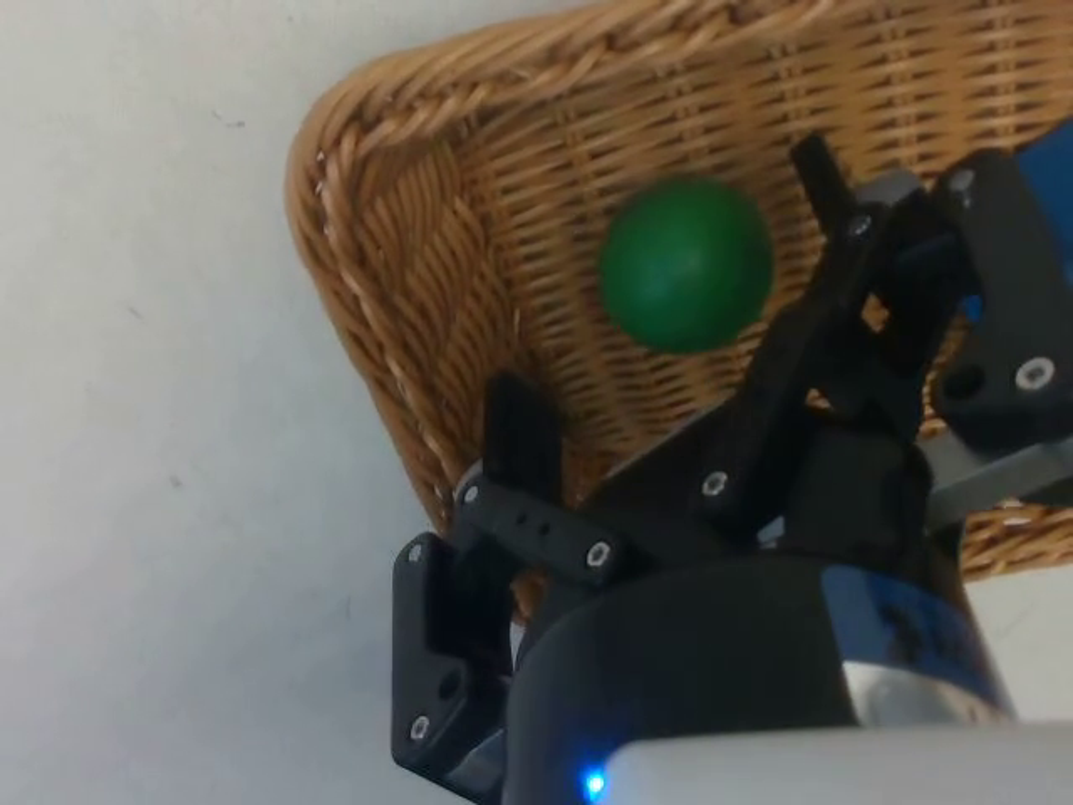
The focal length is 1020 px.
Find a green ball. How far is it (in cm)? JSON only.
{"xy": [684, 262], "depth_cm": 23.6}
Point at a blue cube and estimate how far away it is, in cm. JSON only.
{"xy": [1048, 160], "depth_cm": 25.4}
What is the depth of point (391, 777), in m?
0.472
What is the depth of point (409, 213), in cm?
24.5
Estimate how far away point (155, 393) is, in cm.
33.0
